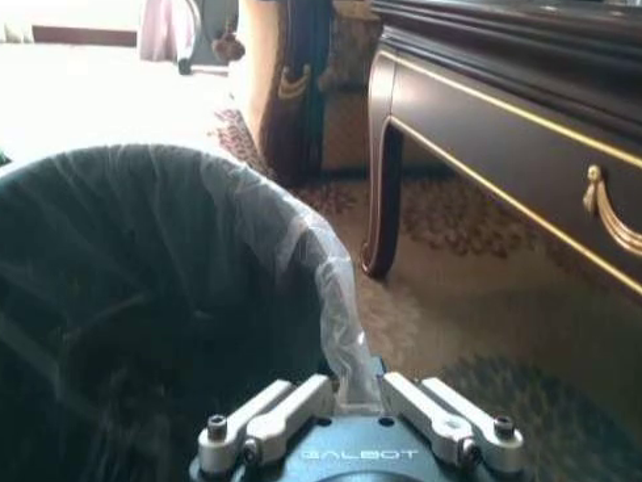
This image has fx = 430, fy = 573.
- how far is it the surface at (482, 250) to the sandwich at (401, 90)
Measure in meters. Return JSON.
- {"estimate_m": null}
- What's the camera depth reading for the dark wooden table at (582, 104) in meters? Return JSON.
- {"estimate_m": 0.500}
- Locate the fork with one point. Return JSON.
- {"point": null}
